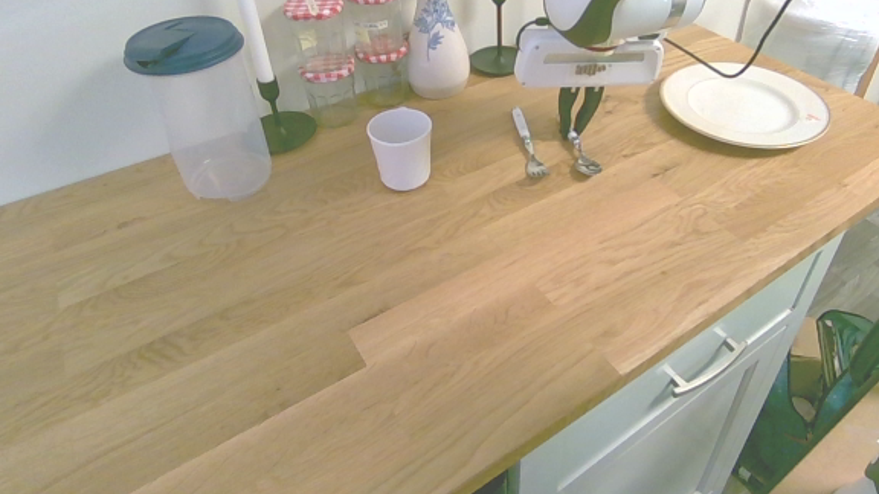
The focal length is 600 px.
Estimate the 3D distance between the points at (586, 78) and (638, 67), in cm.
7.3
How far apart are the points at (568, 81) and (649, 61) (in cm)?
11.2
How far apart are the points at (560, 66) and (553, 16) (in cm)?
17.2
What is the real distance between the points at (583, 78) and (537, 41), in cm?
9.1
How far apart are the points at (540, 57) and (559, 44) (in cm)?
2.8
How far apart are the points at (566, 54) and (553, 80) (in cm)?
4.0
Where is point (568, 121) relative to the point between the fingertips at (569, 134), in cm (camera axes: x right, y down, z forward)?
-0.7, -1.8, -3.2
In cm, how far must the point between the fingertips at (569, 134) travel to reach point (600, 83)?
10.7
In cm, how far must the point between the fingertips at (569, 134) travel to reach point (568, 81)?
11.3
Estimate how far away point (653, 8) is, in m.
0.610
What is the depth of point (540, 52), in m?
0.768
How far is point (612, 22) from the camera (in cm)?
59.6
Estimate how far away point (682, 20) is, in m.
0.641
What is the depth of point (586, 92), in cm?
84.3
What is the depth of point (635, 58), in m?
0.803
